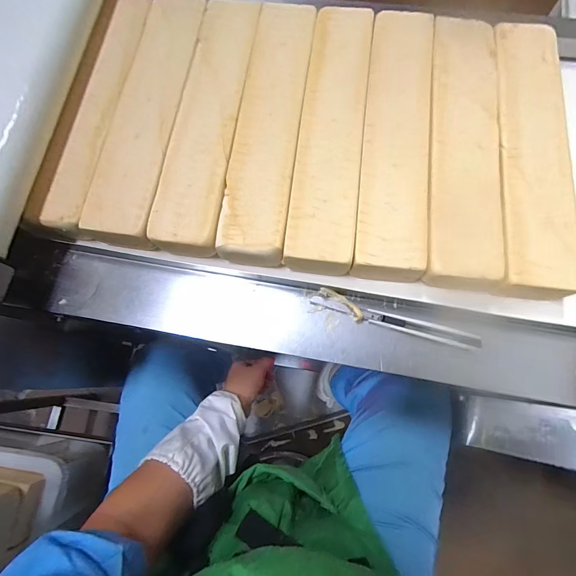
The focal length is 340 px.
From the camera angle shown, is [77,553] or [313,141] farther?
[313,141]

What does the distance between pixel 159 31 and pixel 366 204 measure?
0.377m

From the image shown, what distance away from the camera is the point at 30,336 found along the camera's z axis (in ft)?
1.589

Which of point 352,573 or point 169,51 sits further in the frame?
point 169,51

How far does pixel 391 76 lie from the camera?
0.432m

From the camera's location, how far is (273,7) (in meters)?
0.472

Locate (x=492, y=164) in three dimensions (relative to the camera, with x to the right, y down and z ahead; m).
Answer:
(0.234, -0.142, 0.394)

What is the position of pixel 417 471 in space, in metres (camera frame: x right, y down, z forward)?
(0.197, 0.278, 0.522)

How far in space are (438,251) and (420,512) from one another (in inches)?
15.42

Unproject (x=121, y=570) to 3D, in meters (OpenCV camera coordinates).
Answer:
(-0.131, 0.223, 0.272)

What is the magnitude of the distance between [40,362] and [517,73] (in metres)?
0.760

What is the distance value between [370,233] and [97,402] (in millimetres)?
1154

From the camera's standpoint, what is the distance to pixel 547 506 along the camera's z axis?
1.052 metres

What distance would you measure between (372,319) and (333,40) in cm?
36.7

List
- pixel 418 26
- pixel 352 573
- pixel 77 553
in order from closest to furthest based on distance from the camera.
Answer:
1. pixel 352 573
2. pixel 77 553
3. pixel 418 26

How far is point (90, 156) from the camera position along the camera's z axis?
1.373 feet

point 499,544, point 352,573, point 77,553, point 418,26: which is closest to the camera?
point 352,573

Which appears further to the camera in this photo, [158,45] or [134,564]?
[158,45]

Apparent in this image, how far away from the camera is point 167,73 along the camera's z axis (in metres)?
0.452

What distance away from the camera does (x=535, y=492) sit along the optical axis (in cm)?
107.3

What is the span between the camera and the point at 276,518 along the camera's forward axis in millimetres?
402

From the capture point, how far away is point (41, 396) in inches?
35.93

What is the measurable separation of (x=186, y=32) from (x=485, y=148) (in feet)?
1.366
